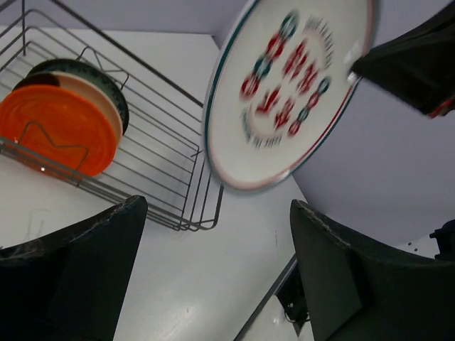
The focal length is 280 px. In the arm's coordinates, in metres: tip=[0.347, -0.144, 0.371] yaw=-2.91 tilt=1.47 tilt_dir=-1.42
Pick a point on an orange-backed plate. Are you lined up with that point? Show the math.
Orange-backed plate: pixel (52, 121)
Spot straight below the gripper: (58, 288)
Offset right in the picture ≈ -0.086 m
Offset up in the picture ≈ 0.184 m
Picture right, in the arm's axes = (cos(yaw), sin(yaw)) = (cos(-2.91), sin(-2.91)) = (-0.973, -0.230)
Picture up, in the arm's axes = (-sin(yaw), cos(yaw)) = (0.230, -0.973)
Move = offset right · picture right + offset up · picture up = -0.086 · (-0.973, -0.230) + 0.184 · (0.230, -0.973) = (0.126, -0.159) m
New position = tip + move = (0.347, -0.144) + (0.126, -0.159) = (0.473, -0.303) m
Distance to move = √(0.126² + (-0.159)²) = 0.203 m
Lined up (within 0.02 m)? 0.203 ≥ 0.02, so no
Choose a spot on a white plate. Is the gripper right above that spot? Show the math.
White plate: pixel (272, 109)
Spot straight below the gripper: (58, 288)
Offset right in the picture ≈ 0.040 m
Offset up in the picture ≈ 0.086 m
Picture right, in the arm's axes = (cos(yaw), sin(yaw)) = (cos(-2.91), sin(-2.91)) = (-0.973, -0.230)
Picture up, in the arm's axes = (-sin(yaw), cos(yaw)) = (0.230, -0.973)
Move = offset right · picture right + offset up · picture up = 0.040 · (-0.973, -0.230) + 0.086 · (0.230, -0.973) = (-0.019, -0.093) m
New position = tip + move = (0.347, -0.144) + (-0.019, -0.093) = (0.328, -0.237) m
Distance to move = √((-0.019)² + (-0.093)²) = 0.095 m
Lined up (within 0.02 m)? 0.095 ≥ 0.02, so no
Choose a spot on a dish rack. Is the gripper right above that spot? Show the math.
Dish rack: pixel (158, 165)
Spot straight below the gripper: (58, 288)
Offset right in the picture ≈ 0.112 m
Offset up in the picture ≈ 0.251 m
Picture right, in the arm's axes = (cos(yaw), sin(yaw)) = (cos(-2.91), sin(-2.91)) = (-0.973, -0.230)
Picture up, in the arm's axes = (-sin(yaw), cos(yaw)) = (0.230, -0.973)
Move = offset right · picture right + offset up · picture up = 0.112 · (-0.973, -0.230) + 0.251 · (0.230, -0.973) = (-0.051, -0.270) m
New position = tip + move = (0.347, -0.144) + (-0.051, -0.270) = (0.296, -0.414) m
Distance to move = √((-0.051)² + (-0.270)²) = 0.275 m
Lined up (within 0.02 m)? 0.275 ≥ 0.02, so no
